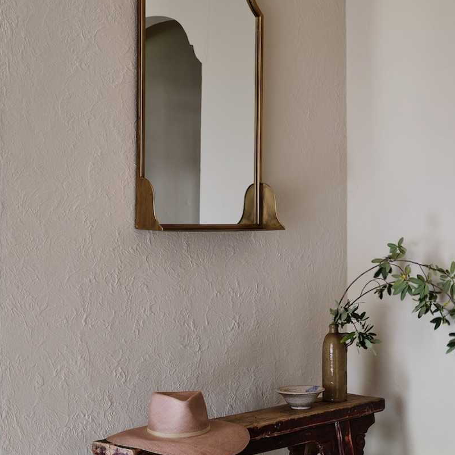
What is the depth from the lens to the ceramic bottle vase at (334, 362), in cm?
337.5
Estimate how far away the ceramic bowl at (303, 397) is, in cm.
319.5
